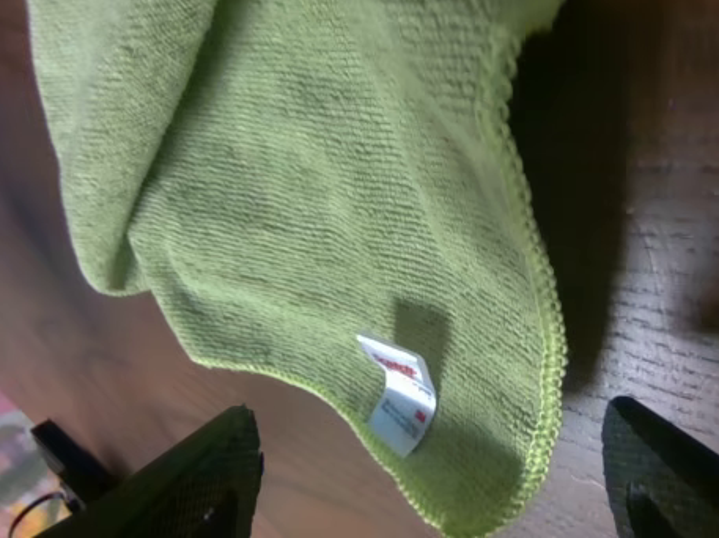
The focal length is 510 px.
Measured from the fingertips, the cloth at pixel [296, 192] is 0.084 metres away.
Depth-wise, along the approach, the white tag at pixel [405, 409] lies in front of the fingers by 0.042 metres.
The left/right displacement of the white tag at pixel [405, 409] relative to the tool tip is 0.004 metres left.
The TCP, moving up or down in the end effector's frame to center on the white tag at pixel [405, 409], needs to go 0.030 metres down.
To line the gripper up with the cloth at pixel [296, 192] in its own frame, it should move 0.036 metres left and 0.025 metres up.
